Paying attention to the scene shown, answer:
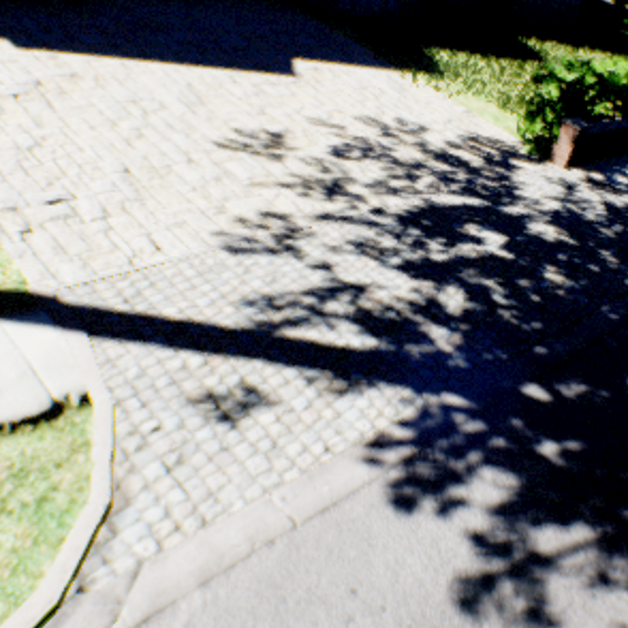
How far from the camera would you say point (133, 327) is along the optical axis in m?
7.13

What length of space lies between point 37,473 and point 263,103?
27.2ft

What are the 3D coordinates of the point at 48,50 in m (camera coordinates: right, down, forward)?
(-4.39, -4.53, 12.08)

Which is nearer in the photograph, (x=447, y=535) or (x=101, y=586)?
(x=101, y=586)

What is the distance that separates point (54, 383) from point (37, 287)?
136cm

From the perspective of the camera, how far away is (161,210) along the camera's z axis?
8.93 meters

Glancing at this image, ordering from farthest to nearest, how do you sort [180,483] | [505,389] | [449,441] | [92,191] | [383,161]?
[383,161] > [92,191] > [505,389] > [449,441] > [180,483]

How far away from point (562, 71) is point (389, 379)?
8.61m

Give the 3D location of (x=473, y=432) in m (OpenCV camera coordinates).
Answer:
(1.61, 1.15, 6.84)

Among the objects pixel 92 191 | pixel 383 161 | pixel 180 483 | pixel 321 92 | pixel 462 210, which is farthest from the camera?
pixel 321 92

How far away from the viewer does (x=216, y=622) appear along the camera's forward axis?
201 inches

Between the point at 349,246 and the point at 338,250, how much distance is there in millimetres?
207

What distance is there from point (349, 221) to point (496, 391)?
3465mm

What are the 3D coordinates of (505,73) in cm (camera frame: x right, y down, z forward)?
(523, -662, 1750)

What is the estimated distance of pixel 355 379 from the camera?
7.11 metres

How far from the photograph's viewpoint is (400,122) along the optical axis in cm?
1300

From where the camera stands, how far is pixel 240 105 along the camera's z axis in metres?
12.0

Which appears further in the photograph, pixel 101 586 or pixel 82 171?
pixel 82 171

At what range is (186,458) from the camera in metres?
6.08

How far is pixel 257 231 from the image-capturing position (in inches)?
353

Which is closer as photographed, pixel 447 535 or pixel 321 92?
pixel 447 535

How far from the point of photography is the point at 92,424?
241 inches

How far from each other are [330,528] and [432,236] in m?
5.06
